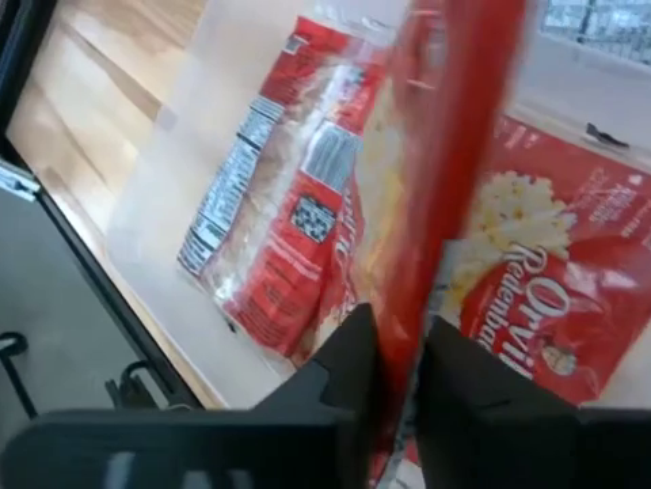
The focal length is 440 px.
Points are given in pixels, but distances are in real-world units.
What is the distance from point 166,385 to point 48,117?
0.317 metres

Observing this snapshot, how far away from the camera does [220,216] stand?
0.262m

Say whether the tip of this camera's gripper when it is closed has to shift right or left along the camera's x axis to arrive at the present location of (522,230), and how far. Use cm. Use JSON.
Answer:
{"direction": "right", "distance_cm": 6.4}

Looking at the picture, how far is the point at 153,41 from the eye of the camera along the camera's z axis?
367 mm

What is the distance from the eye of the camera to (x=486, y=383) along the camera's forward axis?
0.065m

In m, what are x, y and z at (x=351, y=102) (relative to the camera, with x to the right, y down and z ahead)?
(0.013, -0.069, 0.215)

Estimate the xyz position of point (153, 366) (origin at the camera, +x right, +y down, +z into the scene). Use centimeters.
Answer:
(-12.4, 8.8, 32.2)

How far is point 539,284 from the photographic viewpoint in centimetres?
17.0

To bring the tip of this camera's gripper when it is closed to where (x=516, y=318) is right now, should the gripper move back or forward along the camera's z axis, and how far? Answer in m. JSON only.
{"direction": "forward", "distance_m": 0.066}

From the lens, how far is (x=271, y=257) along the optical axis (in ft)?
0.766

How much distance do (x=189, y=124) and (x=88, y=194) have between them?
136mm

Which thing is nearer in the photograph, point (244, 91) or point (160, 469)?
point (160, 469)

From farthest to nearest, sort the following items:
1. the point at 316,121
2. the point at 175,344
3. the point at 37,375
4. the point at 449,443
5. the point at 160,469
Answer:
the point at 37,375 → the point at 175,344 → the point at 316,121 → the point at 449,443 → the point at 160,469

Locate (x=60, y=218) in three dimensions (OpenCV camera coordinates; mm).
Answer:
(-248, -25, 421)

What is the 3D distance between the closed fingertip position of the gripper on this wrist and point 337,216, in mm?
106

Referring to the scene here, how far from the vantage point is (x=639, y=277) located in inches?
6.00

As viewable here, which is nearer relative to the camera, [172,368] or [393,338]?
[393,338]

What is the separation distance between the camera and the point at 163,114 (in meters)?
0.350

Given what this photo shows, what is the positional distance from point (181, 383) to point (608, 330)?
259 millimetres

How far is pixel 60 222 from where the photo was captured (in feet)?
1.380

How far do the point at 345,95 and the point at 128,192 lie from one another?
0.227 m

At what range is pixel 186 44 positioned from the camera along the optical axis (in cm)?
34.2

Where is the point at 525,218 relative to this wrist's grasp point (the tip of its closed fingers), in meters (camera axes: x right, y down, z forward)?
(0.065, -0.030, 0.065)

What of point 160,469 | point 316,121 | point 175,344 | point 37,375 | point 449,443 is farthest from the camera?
point 37,375

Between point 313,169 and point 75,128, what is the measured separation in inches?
12.37

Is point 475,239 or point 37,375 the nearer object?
point 475,239
